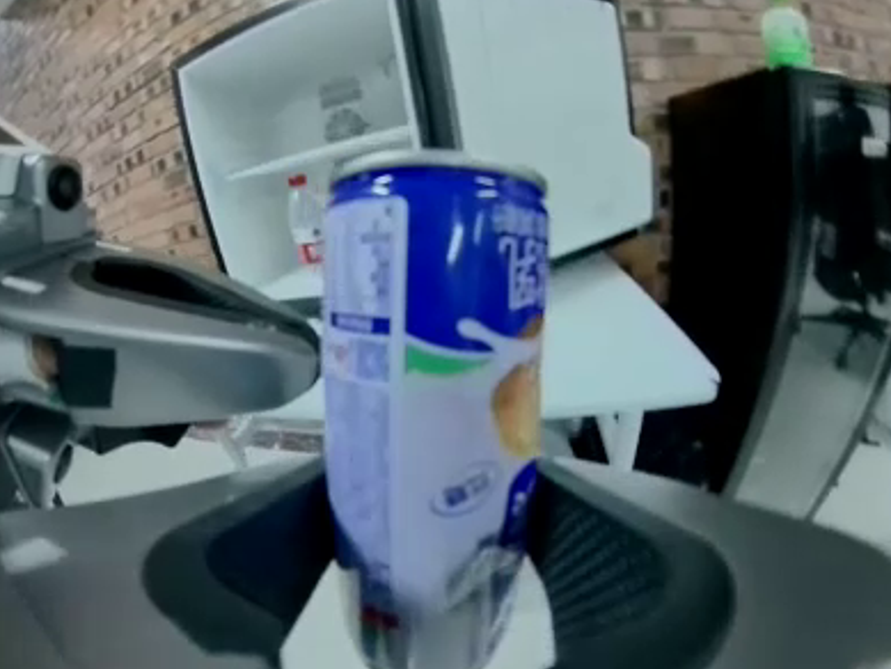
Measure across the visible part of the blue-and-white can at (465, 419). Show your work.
Real size ≈ 4.7 cm
Edge pixels: (327, 417), (540, 421)
Apparent size = √((540 - 327)² + (421 - 417)²) = 213 px
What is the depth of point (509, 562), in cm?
7.2
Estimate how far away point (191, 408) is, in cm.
8.3
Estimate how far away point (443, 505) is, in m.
0.06
